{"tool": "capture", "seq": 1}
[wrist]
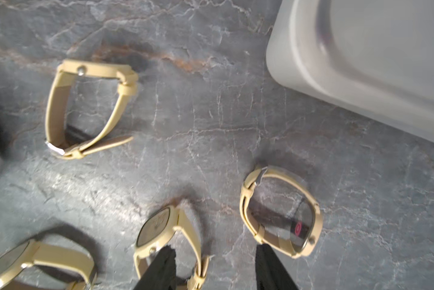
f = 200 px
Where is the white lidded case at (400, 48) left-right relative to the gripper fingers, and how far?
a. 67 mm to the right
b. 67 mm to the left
a. 67 mm to the right
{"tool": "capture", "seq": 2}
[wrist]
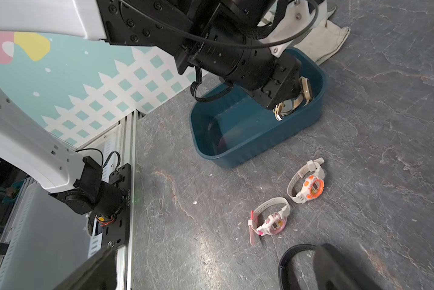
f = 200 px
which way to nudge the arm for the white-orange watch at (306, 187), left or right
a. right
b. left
a. right
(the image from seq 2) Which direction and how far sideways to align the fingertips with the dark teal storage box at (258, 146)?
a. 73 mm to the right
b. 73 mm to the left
a. 73 mm to the right
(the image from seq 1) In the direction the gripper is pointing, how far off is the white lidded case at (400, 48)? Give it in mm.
19 mm
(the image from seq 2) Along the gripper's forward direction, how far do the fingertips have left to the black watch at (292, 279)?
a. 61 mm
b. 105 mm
b. 105 mm
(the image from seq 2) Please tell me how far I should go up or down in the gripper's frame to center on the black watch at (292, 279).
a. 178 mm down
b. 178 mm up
a. 178 mm down
